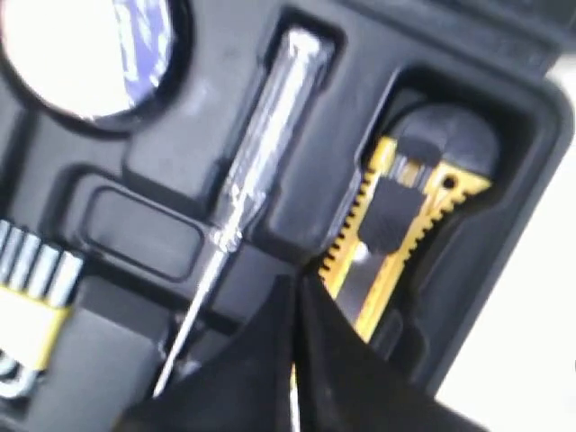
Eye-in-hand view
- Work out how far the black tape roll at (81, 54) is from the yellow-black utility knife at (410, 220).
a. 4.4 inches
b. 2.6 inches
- a
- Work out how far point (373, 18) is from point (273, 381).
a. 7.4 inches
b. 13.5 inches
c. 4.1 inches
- c
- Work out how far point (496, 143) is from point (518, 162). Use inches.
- 0.4 inches
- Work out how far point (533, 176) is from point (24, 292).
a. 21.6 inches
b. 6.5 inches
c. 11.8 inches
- b
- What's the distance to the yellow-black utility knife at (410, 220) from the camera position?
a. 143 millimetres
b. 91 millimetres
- a
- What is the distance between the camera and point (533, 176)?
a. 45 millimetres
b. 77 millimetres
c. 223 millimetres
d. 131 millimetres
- d
